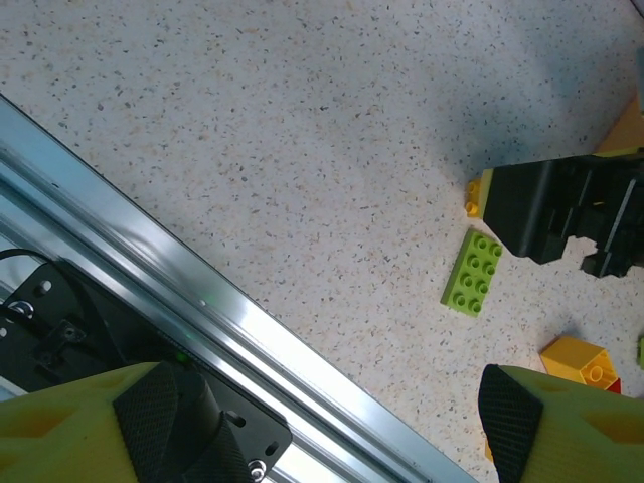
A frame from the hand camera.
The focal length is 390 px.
> If the gripper must move away from the yellow lego at 578,361, should it shift right or left in this view?
left
> Taking image rows numbered from the bottom, is the row of the lime green studded plastic brick at 475,267 minus the row of the yellow lego at 578,361 positive or negative?
positive
> If the yellow lego at 578,361 stays put and the lime green studded plastic brick at 475,267 is nudged sideways toward it, is the lime green studded plastic brick at 475,267 nudged left or right?
right
